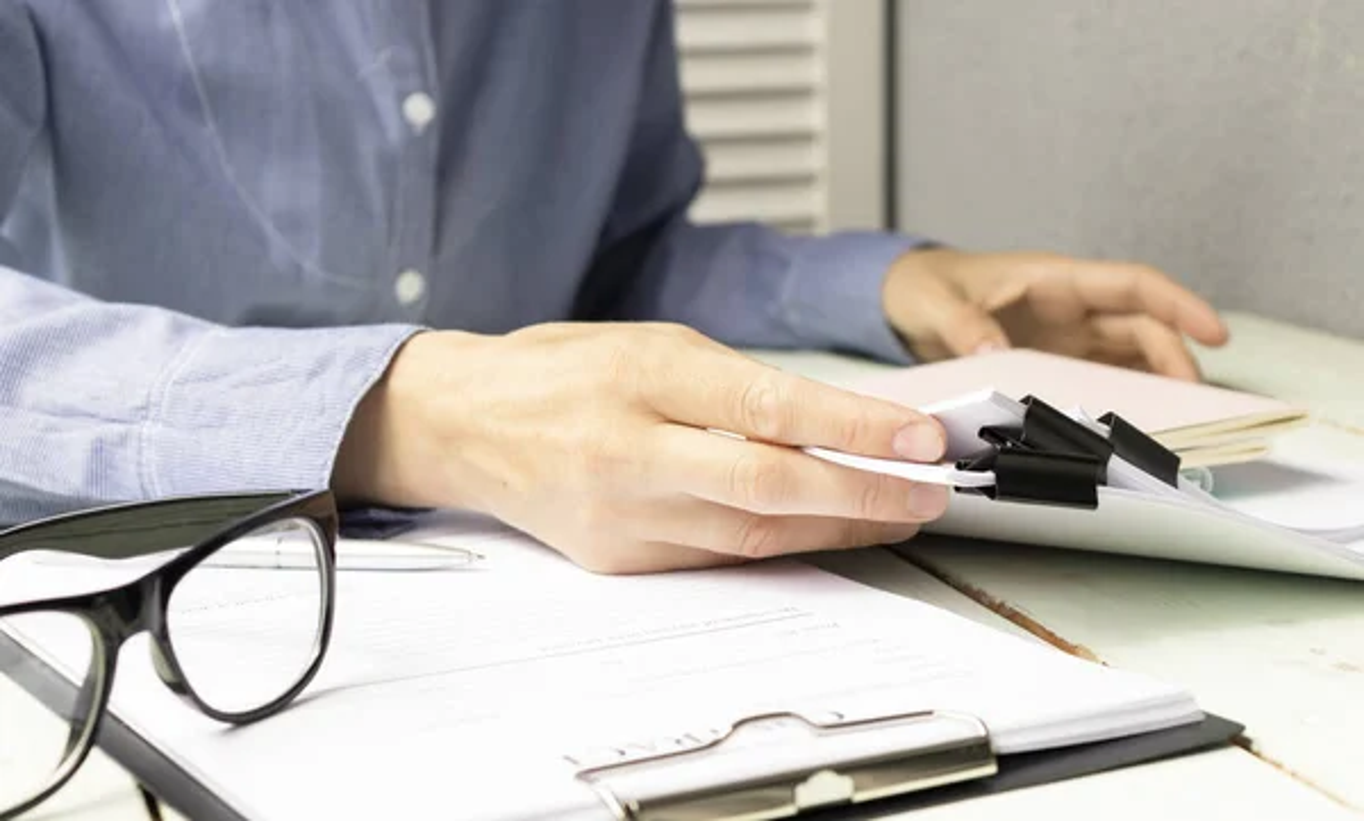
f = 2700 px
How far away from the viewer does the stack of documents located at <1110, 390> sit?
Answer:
103.7 cm
